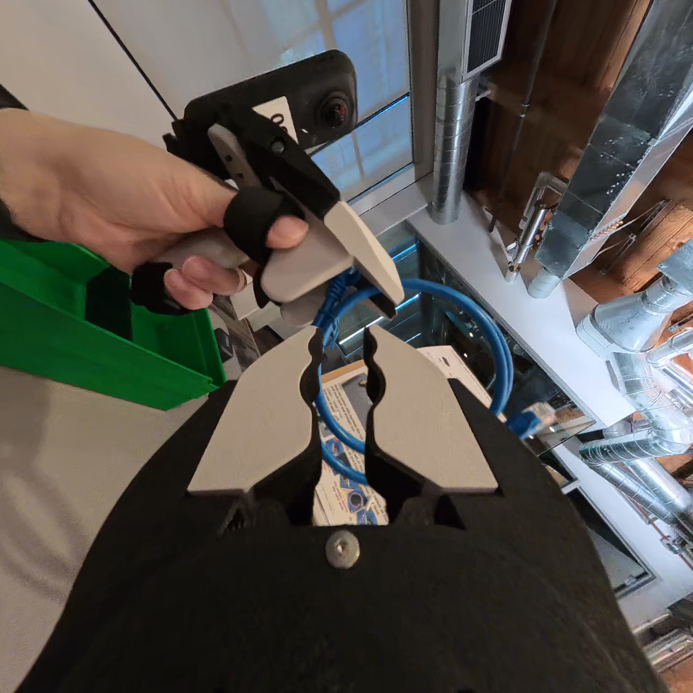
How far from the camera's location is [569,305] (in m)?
2.742

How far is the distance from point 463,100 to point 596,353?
2.373 m

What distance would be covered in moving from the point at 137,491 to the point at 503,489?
3.14 inches

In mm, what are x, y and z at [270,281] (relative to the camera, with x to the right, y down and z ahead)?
(-39, -33, 149)

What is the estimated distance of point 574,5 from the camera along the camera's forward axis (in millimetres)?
1920

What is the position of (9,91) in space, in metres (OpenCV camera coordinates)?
(-1.992, -1.504, 1.717)

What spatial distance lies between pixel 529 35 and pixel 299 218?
3477 millimetres

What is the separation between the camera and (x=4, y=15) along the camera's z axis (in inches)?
60.16

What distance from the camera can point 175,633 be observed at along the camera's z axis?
4.1 centimetres

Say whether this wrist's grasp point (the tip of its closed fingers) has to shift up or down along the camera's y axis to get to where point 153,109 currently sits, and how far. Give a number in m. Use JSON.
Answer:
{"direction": "up", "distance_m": 1.676}

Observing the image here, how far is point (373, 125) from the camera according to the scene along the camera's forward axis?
2.962 m

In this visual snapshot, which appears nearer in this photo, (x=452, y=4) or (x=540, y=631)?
(x=540, y=631)

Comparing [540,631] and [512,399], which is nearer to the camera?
[540,631]

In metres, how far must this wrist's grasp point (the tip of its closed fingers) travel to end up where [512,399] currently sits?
5.422

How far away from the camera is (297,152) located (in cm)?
13.6

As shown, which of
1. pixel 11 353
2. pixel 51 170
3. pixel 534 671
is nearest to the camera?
pixel 534 671

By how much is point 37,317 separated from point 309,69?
29.9 cm

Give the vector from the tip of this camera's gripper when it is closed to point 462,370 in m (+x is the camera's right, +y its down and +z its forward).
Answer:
(0.262, 0.060, 0.506)

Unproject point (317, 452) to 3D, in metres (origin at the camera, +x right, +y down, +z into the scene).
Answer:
(-0.008, 0.028, 0.076)

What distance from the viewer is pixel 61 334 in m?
0.279

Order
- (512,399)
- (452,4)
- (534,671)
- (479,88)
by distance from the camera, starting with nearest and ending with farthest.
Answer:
(534,671), (452,4), (479,88), (512,399)

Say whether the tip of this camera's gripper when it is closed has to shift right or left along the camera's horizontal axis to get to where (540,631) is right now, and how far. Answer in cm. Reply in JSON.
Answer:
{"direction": "right", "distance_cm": 2.9}

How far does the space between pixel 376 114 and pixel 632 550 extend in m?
5.081

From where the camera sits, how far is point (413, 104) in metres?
2.888

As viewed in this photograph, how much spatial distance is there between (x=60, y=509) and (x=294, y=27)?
10.241 ft

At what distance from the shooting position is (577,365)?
8.326 feet
